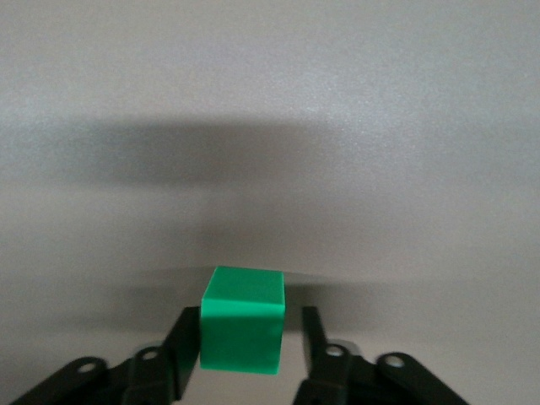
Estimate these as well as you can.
**depth from camera for the green cube located at x=242, y=326**
Approximately 13.5 cm

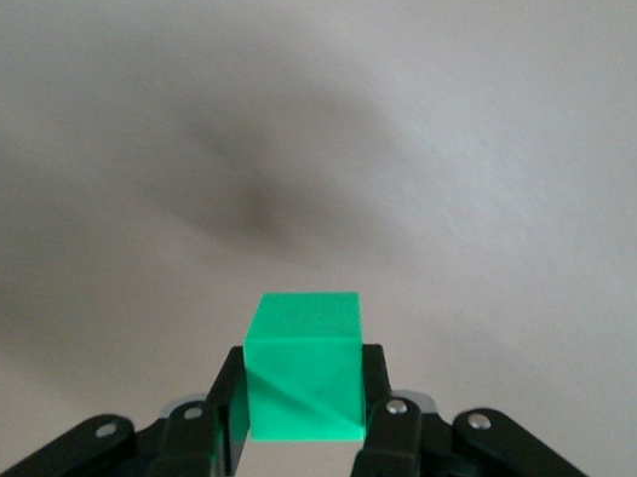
**depth from camera for the small bright green solid cube located at x=305, y=367**
Approximately 13.4 cm

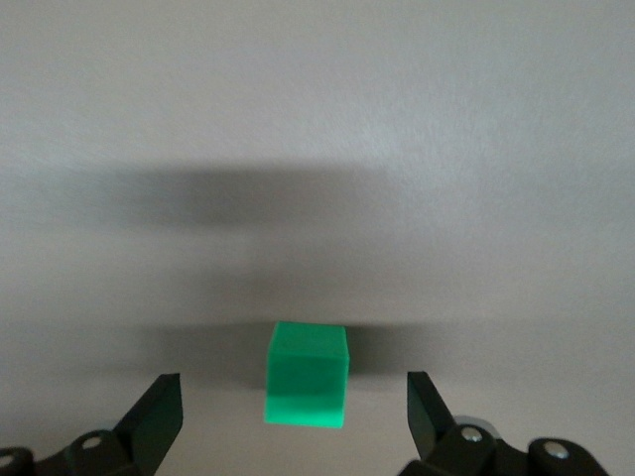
**depth from camera for the green cube located at x=307, y=384**
Approximately 16.3 cm

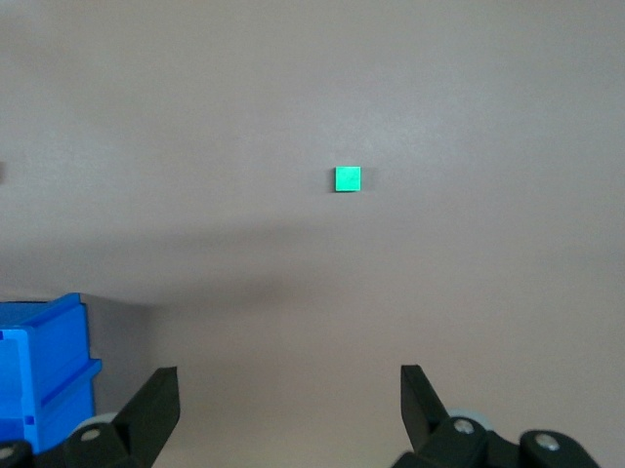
**depth from camera for the green cube located at x=347, y=180**
Approximately 54.9 cm

